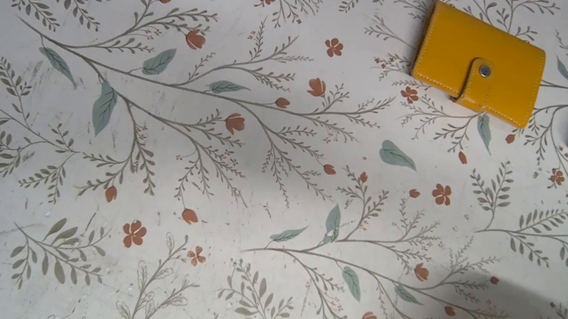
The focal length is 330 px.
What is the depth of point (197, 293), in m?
0.224
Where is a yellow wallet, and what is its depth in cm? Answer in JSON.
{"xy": [480, 64], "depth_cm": 27.2}
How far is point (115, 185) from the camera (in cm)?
23.5
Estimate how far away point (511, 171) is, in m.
0.274
